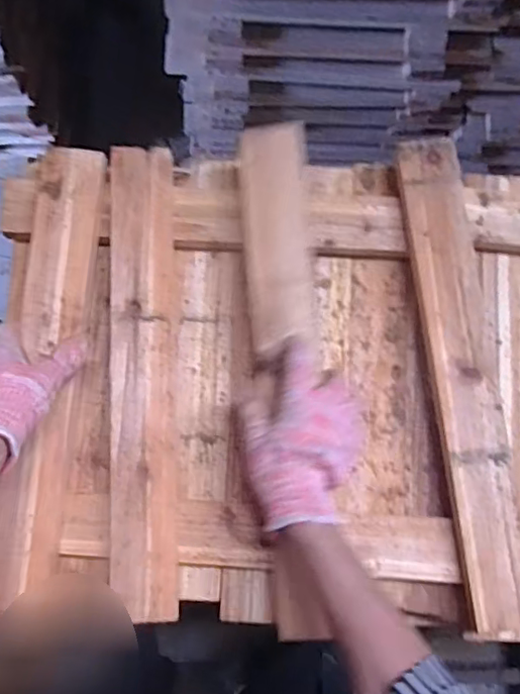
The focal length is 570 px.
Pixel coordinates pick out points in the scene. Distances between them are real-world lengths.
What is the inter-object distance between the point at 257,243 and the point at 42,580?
1.289 ft

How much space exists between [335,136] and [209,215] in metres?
0.676

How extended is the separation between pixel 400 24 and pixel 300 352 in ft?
2.284

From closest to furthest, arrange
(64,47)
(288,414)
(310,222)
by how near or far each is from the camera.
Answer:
(288,414) < (310,222) < (64,47)

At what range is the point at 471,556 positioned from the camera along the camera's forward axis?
540 mm

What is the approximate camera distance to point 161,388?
0.577 metres

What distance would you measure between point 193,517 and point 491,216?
0.472 metres

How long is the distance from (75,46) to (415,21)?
1008mm

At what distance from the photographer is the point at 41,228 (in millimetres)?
624

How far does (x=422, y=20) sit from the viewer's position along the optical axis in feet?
3.236

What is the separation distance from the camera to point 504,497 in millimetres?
555

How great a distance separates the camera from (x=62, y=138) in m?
1.502

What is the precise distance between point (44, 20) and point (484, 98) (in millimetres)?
990

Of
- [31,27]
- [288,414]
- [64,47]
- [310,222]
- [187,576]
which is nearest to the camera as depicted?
[288,414]

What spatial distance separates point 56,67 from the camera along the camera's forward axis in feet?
4.715

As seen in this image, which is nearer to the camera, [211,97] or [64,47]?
[211,97]

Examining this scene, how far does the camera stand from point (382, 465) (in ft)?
1.980

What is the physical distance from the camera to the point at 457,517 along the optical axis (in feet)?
1.822

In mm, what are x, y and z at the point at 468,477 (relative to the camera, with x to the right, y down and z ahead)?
(211, 136, 563)

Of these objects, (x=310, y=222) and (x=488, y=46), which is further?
(x=488, y=46)

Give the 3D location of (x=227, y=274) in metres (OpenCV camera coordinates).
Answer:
(-0.035, -0.074, 0.659)

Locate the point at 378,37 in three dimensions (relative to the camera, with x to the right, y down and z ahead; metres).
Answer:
(0.197, -0.498, 1.022)

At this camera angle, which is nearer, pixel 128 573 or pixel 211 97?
pixel 128 573
